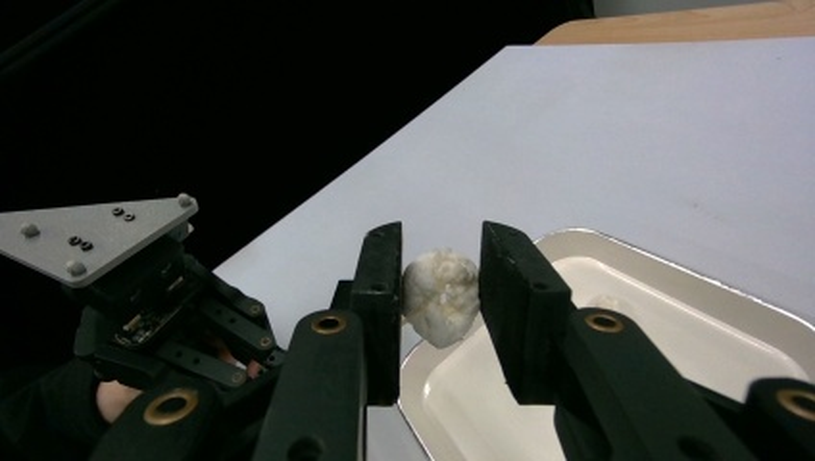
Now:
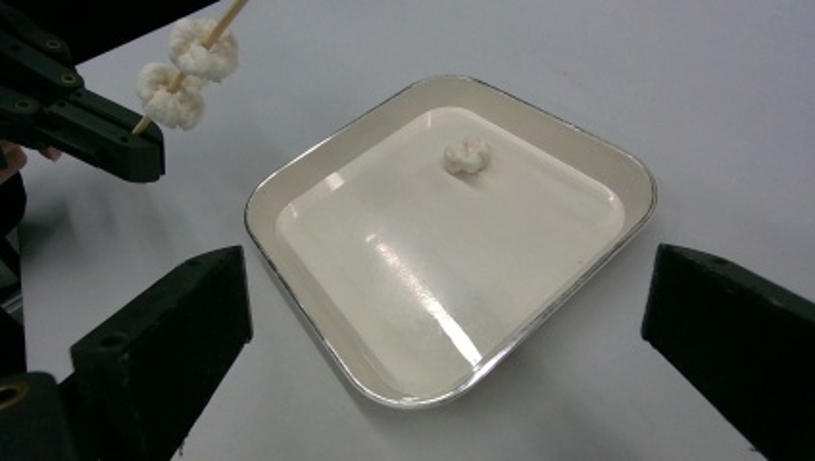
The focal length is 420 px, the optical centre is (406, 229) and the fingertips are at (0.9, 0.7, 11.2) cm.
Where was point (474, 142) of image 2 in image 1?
[605, 301]
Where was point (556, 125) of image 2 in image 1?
[697, 281]
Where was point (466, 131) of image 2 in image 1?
[596, 284]
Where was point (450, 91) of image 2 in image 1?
[574, 242]
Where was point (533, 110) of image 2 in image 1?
[665, 263]
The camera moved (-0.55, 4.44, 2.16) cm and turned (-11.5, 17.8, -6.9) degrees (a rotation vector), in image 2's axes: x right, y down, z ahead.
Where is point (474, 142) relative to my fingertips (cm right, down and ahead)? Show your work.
Match in image 1: (605, 301)
Lens distortion: small
Without the rotation = (605, 301) rotated by (11.5, -17.8, 6.9) degrees = (456, 227)
Shift in y = 227 - 142 = 85 px
Pixels from centre = 227 - 229 = -2 px
Depth = (focal length × move down - pixels from centre × move ahead) / shift = (420 × 4.44 - (-2) × 2.16) / 85 = (1864.8 - (-4.32)) / 85 = 1869.12 / 85 = 22.0 cm
Right of the camera = (x - centre x) × depth / focal length = (474 - 406) × 22.0 / 420 = 3.6 cm
Down from the camera = (y - centre y) × depth / focal length = (142 - 229) × 22.0 / 420 = -4.6 cm
Offset = (right, down, depth) - fingertips = (3.6, -4.6, 22.0) - (0.9, 0.7, 11.2) = (2.7, -5.3, 10.8) cm
Would the fingertips close on that exact spot? no
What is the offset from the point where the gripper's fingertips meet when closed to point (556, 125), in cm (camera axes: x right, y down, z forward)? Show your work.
Match in image 1: (697, 281)
Lens distortion: small
Without the rotation = (697, 281) rotated by (11.5, -17.8, 6.9) degrees = (530, 217)
Shift in y = 217 - 125 = 92 px
Pixels from centre = 217 - 229 = -12 px
Depth = (focal length × move down - pixels from centre × move ahead) / shift = (420 × 4.44 - (-12) × 2.16) / 92 = (1864.8 - (-25.92)) / 92 = 1890.72 / 92 = 20.6 cm
Right of the camera = (x - centre x) × depth / focal length = (556 - 406) × 20.6 / 420 = 7.4 cm
Down from the camera = (y - centre y) × depth / focal length = (125 - 229) × 20.6 / 420 = -5.1 cm
Offset = (right, down, depth) - fingertips = (7.4, -5.1, 20.6) - (0.9, 0.7, 11.2) = (6.5, -5.8, 9.4) cm
Would the fingertips close on that exact spot? no
